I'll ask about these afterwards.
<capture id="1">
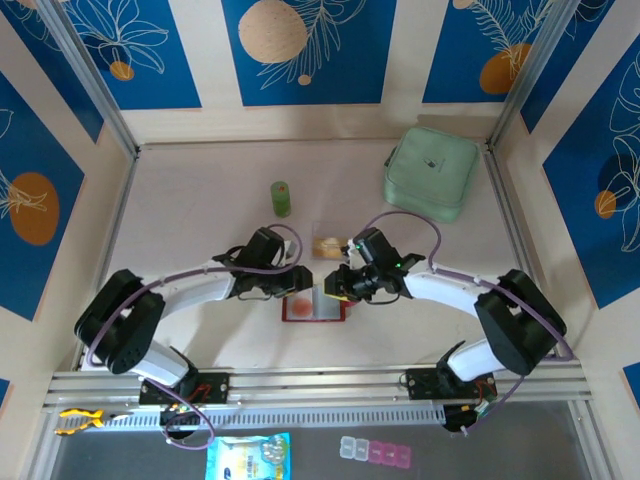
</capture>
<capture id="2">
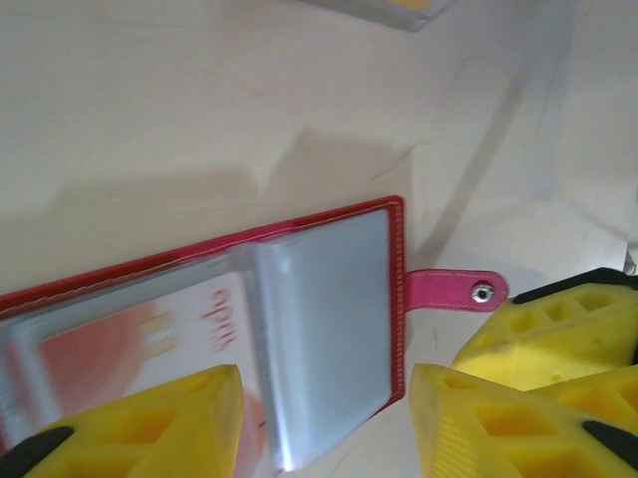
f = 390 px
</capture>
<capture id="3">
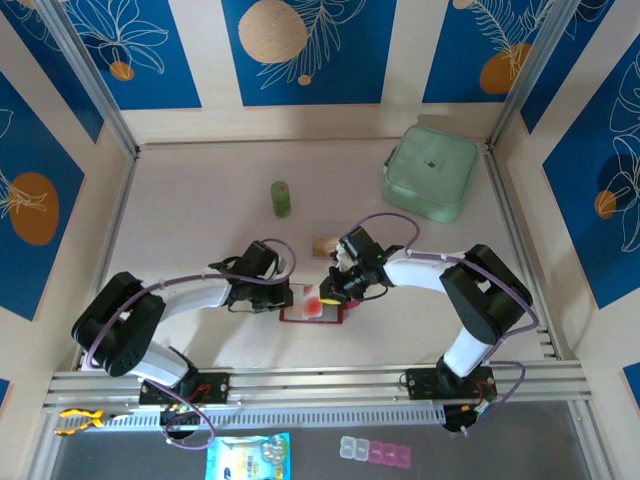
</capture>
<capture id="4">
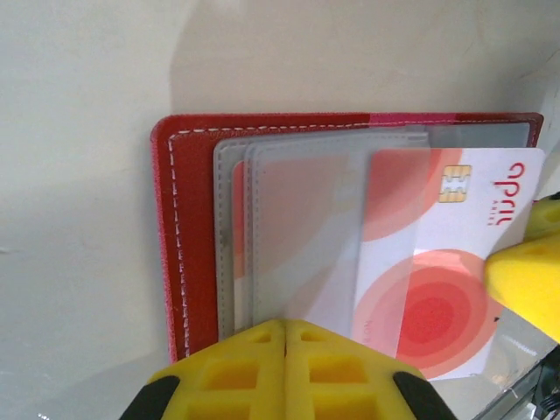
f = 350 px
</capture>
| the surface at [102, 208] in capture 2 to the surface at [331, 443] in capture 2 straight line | 12.9 cm. |
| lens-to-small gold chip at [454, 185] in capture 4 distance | 10.0 cm. |
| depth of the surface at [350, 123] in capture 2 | 15.1 cm. |
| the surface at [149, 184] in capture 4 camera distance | 7.2 cm. |
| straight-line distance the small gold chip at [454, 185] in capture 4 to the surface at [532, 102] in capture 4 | 8.5 cm. |
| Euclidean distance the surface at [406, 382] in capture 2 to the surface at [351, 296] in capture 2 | 8.6 cm. |
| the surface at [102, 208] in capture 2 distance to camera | 10.0 cm. |
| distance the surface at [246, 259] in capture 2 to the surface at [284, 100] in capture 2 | 5.4 cm. |
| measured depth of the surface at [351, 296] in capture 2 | 15.7 cm. |
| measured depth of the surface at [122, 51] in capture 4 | 6.2 cm. |
